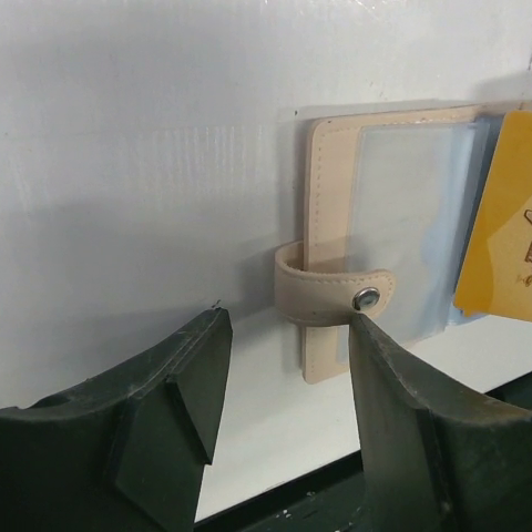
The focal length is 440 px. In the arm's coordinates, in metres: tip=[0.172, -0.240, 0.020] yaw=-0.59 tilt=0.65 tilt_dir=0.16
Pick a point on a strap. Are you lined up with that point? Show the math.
Strap: at (311, 298)
Spot straight below the gripper: (287, 317)
Gap right in the image ≈ 0.007 m
Gap up in the image ≈ 0.008 m
Image right, in the arm's axes = (cos(yaw), sin(yaw)) = (cos(-0.59), sin(-0.59)) = (0.831, -0.556)
Image up, in the arm's axes = (-sin(yaw), cos(yaw)) = (0.556, 0.831)
Move = gap right × image right + gap up × image up = 0.007 × (0.831, -0.556) + 0.008 × (0.556, 0.831) = (0.010, 0.003) m
Goal = tip + move = (0.172, -0.240) + (0.010, 0.003) = (0.182, -0.237) m
Length of the move = √(0.010² + 0.003²) = 0.010 m
Lined up (within 0.02 m)? 0.010 < 0.02, so yes
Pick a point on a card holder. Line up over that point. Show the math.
Card holder: at (396, 177)
Spot straight below the gripper: (287, 317)
Gap right in the image ≈ 0.047 m
Gap up in the image ≈ 0.041 m
Image right, in the arm's axes = (cos(yaw), sin(yaw)) = (cos(-0.59), sin(-0.59)) = (0.831, -0.556)
Image up, in the arm's axes = (-sin(yaw), cos(yaw)) = (0.556, 0.831)
Move = gap right × image right + gap up × image up = 0.047 × (0.831, -0.556) + 0.041 × (0.556, 0.831) = (0.062, 0.008) m
Goal = tip + move = (0.172, -0.240) + (0.062, 0.008) = (0.234, -0.232) m
Length of the move = √(0.062² + 0.008²) = 0.063 m
Lined up already (within 0.02 m)? 0.063 ≥ 0.02, so no
